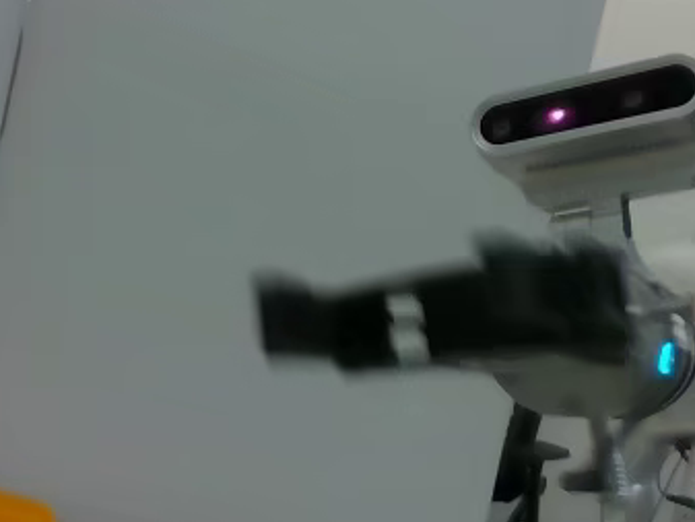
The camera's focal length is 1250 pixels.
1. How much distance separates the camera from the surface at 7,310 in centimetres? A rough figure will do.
Close to 92 centimeters.
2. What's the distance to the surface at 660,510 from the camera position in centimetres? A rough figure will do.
199 centimeters.
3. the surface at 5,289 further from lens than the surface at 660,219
No.
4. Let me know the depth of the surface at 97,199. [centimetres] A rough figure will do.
The surface at 97,199 sits about 91 centimeters away.
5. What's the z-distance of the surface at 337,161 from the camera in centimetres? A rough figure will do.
It's 88 centimeters away.
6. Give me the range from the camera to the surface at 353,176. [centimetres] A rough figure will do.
The camera is 88 centimeters from the surface at 353,176.
